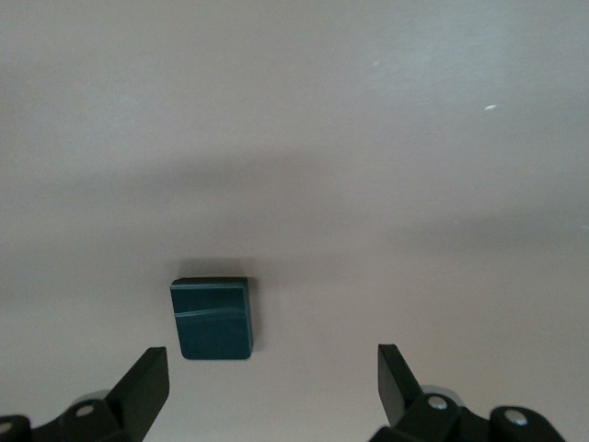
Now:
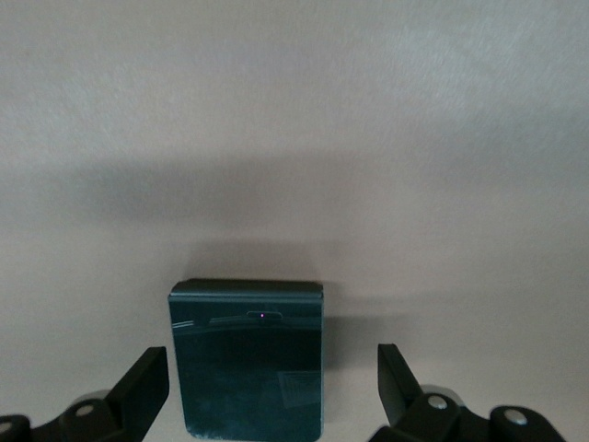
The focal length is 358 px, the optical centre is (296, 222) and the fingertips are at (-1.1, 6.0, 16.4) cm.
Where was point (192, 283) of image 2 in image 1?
[186, 279]
